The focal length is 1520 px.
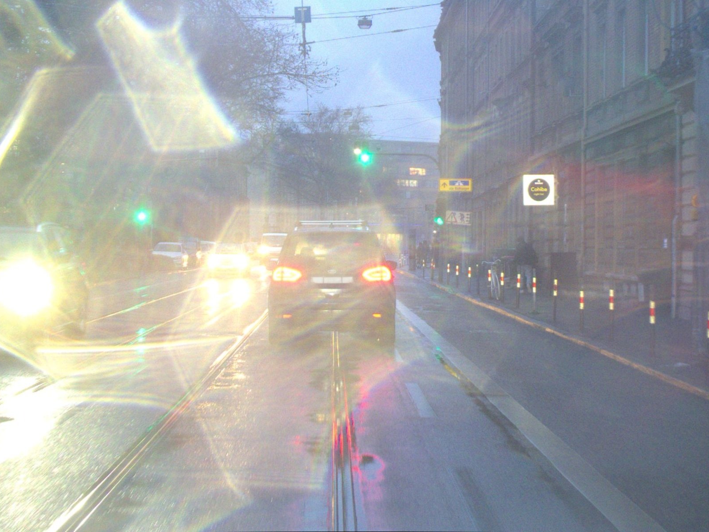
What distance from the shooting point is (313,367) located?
2095 centimetres

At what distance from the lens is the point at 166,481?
9.53 metres

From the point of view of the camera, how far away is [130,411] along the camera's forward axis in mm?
13261

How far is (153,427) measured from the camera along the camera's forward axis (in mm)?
12424

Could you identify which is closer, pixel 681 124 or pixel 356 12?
pixel 356 12

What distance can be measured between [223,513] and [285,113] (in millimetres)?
20322

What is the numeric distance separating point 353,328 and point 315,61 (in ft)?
28.3

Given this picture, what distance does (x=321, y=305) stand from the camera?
824 inches

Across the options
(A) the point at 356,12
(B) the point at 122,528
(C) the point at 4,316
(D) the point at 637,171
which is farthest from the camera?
(D) the point at 637,171

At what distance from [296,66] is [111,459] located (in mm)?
18581

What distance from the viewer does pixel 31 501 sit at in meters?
8.73

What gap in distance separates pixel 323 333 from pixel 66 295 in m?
3.63

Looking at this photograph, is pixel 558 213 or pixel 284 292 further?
pixel 558 213

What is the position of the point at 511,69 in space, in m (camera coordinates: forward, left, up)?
(61.23, -6.32, 7.85)

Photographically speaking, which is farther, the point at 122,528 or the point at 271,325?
the point at 271,325

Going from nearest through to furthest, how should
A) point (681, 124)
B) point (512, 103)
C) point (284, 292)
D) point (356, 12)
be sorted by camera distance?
point (284, 292) → point (356, 12) → point (681, 124) → point (512, 103)

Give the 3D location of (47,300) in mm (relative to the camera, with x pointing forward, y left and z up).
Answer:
(19463, 3941, -443)

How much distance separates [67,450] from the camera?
10.7 m

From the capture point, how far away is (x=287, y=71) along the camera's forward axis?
2821 centimetres

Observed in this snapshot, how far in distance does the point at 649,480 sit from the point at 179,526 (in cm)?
342

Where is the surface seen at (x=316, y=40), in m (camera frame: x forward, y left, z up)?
(28.19, 0.71, 4.16)

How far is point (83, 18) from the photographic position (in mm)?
44160

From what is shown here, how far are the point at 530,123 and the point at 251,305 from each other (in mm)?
41787
